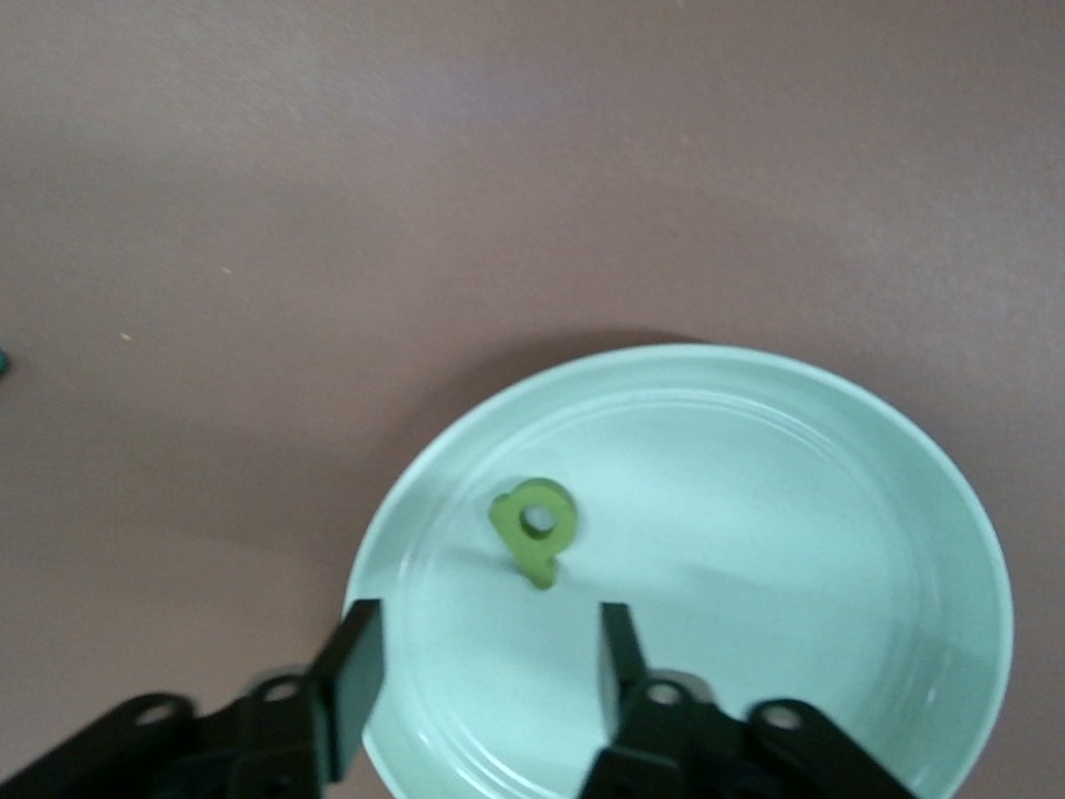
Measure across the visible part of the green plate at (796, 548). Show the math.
True span ≈ 18.7 cm
Edge pixels: (353, 572), (1004, 570)
Span in the image = √((1004 − 353)² + (572 − 570)²) = 651 px
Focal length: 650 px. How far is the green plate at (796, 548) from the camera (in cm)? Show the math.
Distance = focal length × true span / span in the image = 650 × 18.7 / 651 = 18.7 cm
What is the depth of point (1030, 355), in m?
0.191
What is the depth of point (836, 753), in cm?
9.7
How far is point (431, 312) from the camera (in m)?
0.194
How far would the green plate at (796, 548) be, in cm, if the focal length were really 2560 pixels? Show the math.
Distance = focal length × true span / span in the image = 2560 × 18.7 / 651 = 73.5 cm
